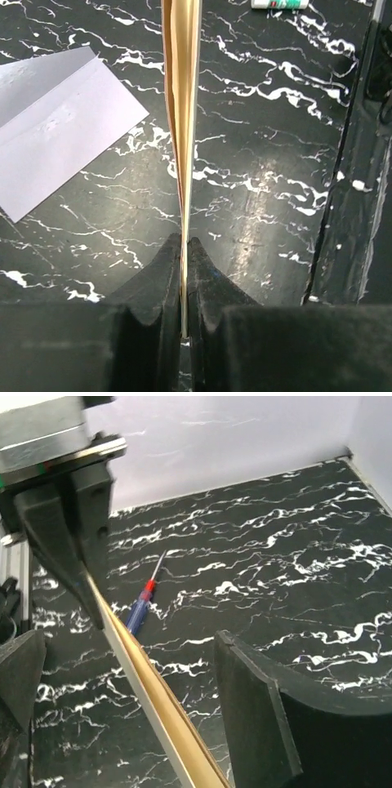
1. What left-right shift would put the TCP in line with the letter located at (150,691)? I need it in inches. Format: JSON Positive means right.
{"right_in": 0.4}
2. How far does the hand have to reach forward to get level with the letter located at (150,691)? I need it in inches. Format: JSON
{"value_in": 0.2}
